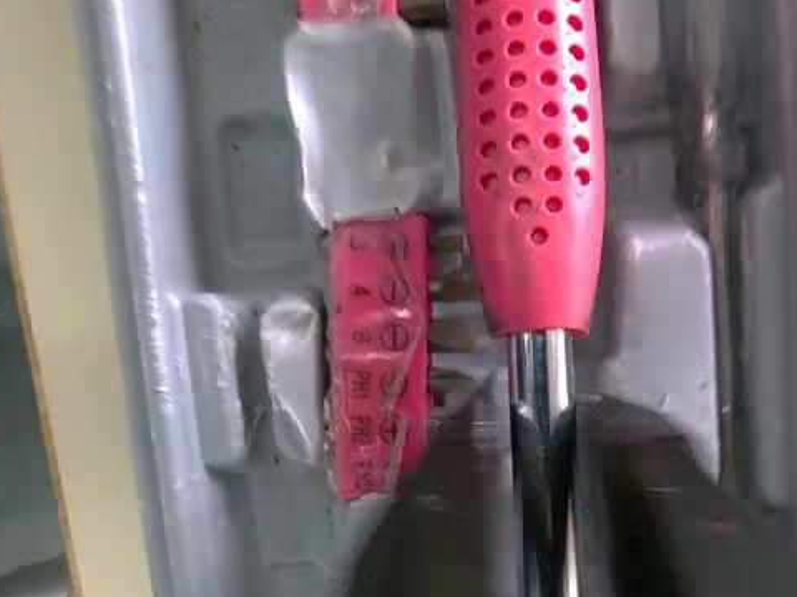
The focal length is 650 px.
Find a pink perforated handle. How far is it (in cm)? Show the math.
Location: (528, 100)
Edge pixels: (460, 153), (603, 148)
Size in the image = √((603 - 460)² + (153 - 148)²) = 143 px
Real size ≈ 2.1 cm
Depth = focal length × real size / size in the image = 650 × 2.1 / 143 = 9.5 cm
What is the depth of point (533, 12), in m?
0.10
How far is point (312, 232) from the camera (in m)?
0.11
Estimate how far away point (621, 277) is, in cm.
11.1
